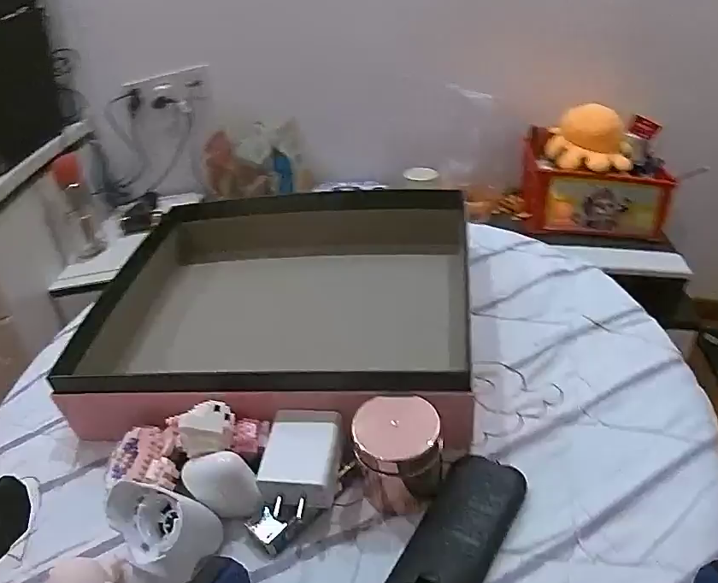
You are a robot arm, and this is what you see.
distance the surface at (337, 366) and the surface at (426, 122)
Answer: Somewhere around 955 mm.
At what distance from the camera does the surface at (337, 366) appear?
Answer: It's about 344 mm away.
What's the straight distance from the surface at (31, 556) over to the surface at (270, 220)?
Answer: Close to 327 mm.
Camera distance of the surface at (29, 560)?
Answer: 244 mm or so.
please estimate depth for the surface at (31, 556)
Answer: Roughly 246 mm.
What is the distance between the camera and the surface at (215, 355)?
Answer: Around 369 mm.
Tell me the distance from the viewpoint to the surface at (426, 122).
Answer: Roughly 1176 mm.
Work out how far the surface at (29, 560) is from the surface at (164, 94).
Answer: It comes to 1168 mm.
